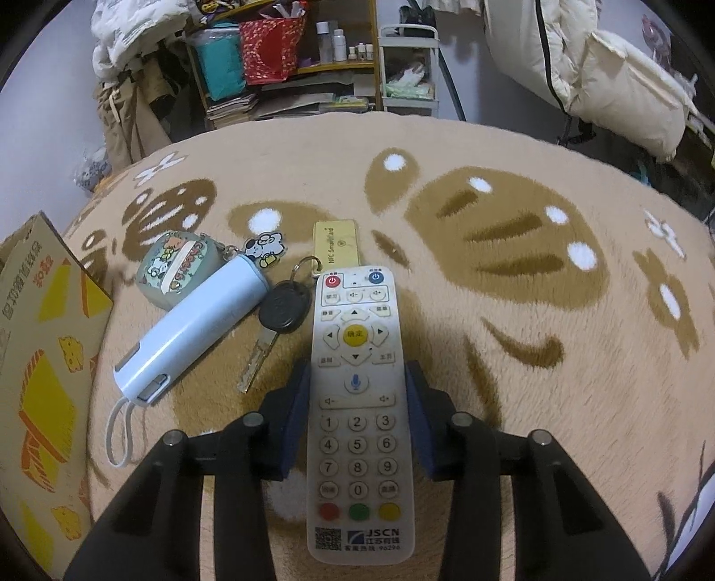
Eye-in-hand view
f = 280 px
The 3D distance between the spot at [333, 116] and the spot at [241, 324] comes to 0.32 m.
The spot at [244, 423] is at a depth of 0.07 m.
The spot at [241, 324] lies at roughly 0.15 m from the camera.
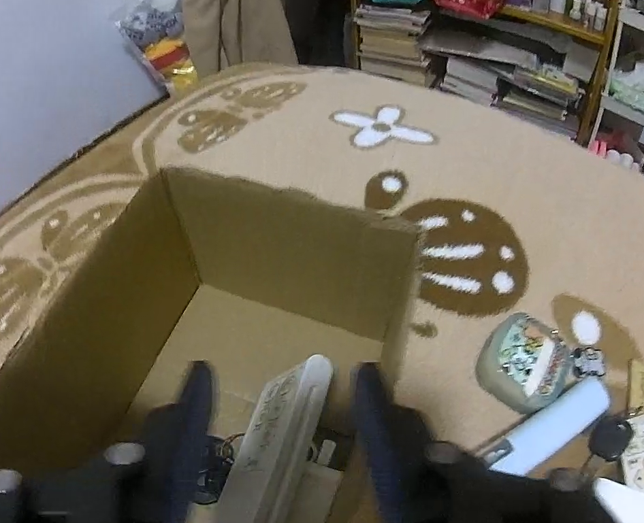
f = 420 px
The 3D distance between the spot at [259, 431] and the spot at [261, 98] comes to 0.43 m.
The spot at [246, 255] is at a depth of 0.24 m.
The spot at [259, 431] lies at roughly 0.19 m from the camera.
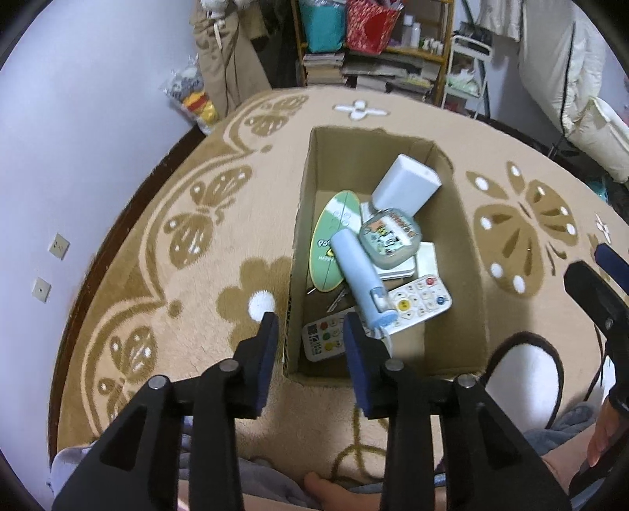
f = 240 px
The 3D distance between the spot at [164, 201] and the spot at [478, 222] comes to 0.52 m.
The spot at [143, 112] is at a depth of 0.76 m.
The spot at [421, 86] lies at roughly 0.87 m from the camera.
